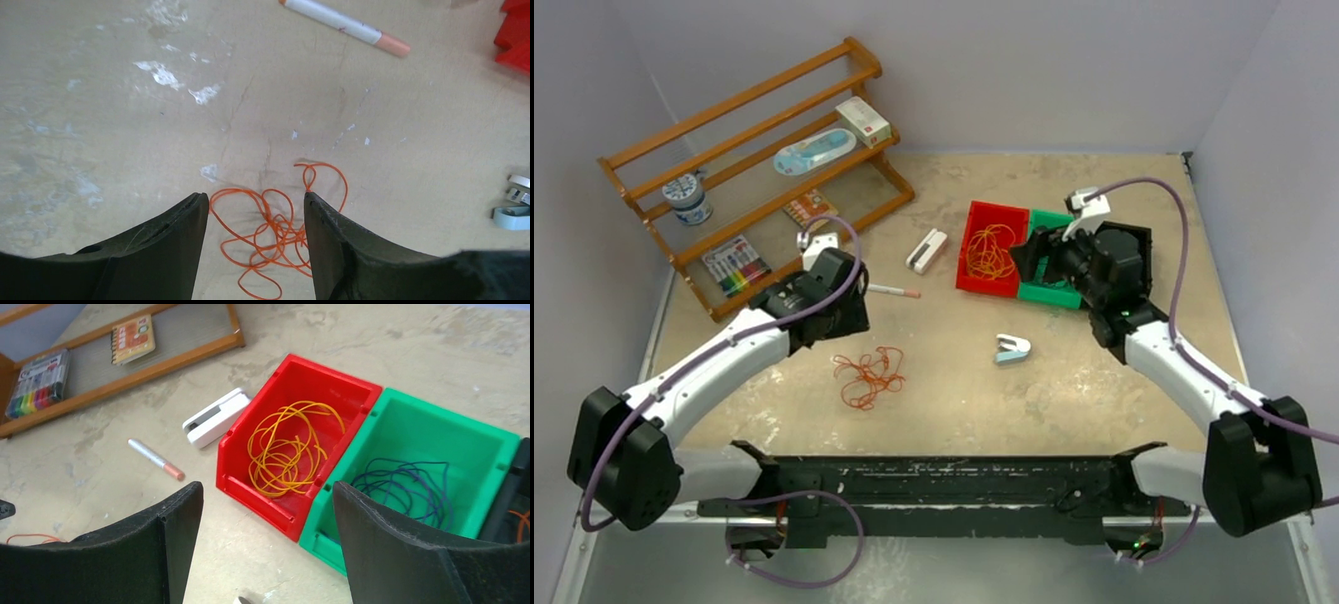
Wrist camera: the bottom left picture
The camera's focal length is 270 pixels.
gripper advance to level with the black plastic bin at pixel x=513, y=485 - 3.4 cm.
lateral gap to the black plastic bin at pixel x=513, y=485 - Right: 19.5 cm.
